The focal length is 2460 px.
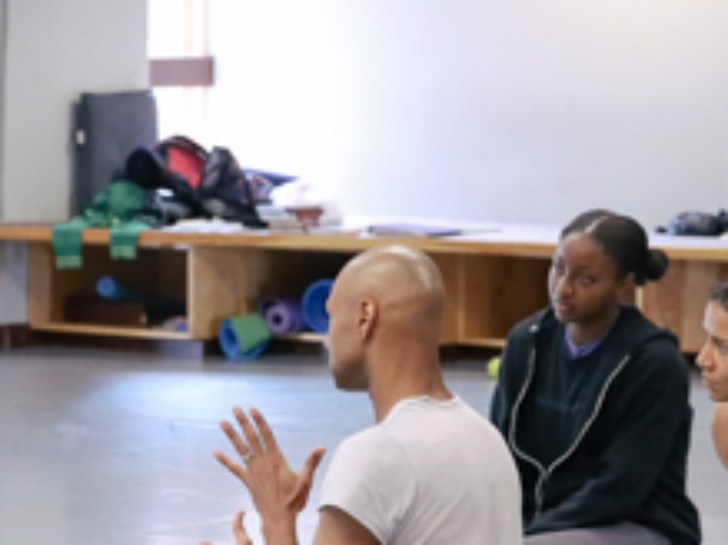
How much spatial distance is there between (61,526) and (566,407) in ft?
5.15

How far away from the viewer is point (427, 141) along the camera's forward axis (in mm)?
11927

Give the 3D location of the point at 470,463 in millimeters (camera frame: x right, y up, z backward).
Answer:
(150, -272, -3506)

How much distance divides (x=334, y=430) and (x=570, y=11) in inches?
148

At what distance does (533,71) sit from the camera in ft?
38.1

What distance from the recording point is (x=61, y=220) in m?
11.1

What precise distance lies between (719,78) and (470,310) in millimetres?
1548

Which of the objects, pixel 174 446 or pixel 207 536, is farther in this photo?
pixel 174 446

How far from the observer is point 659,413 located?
5389 mm

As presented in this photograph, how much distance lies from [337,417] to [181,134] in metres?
3.67

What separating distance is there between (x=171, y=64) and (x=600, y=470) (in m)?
7.22

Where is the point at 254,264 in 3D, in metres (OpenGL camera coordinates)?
(-0.49, 0.04, -11.00)

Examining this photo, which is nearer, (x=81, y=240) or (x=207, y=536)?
(x=207, y=536)

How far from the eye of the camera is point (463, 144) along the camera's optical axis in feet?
38.8

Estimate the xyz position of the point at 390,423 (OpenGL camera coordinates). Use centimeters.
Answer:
(4, -21, -349)

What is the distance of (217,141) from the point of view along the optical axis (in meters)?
12.6

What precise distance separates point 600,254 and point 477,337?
5569mm

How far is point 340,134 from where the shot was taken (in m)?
12.2

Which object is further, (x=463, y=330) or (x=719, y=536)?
(x=463, y=330)

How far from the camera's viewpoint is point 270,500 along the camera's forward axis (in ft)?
11.3

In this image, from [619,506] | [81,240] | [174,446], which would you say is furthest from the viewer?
[81,240]

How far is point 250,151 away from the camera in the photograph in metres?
12.5

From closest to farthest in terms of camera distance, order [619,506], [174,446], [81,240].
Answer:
1. [619,506]
2. [174,446]
3. [81,240]
